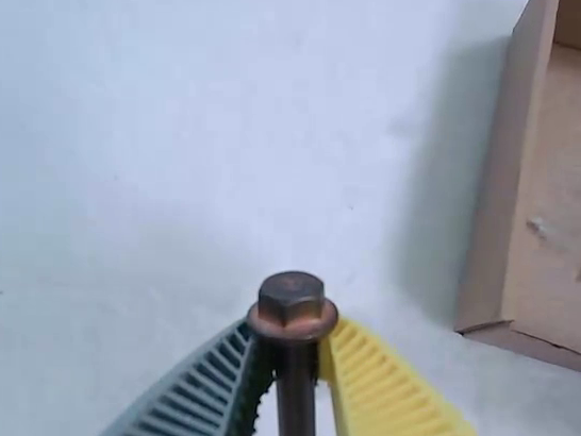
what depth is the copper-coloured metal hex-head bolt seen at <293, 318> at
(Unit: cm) ~10.4 cm.
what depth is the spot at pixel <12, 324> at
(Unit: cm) ~19.2 cm.
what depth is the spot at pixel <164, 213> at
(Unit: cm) ~20.8 cm.
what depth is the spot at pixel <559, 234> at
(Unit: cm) ~19.7 cm.
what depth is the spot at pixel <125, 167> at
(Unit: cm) ~21.5 cm.
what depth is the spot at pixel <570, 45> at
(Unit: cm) ~21.8 cm.
